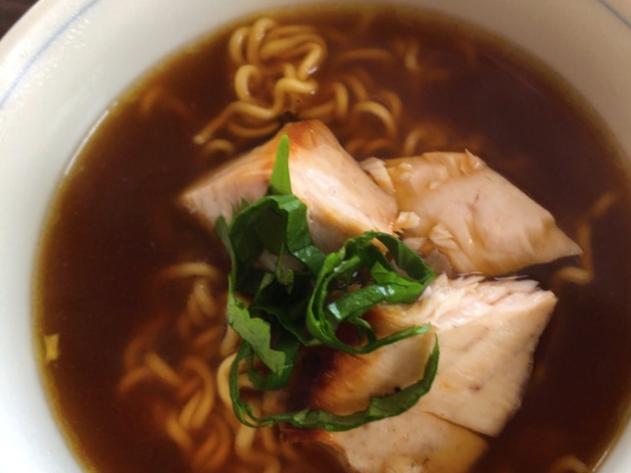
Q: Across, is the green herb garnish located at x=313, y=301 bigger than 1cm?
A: yes
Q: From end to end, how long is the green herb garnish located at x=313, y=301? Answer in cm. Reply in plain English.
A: Around 5.3cm long.
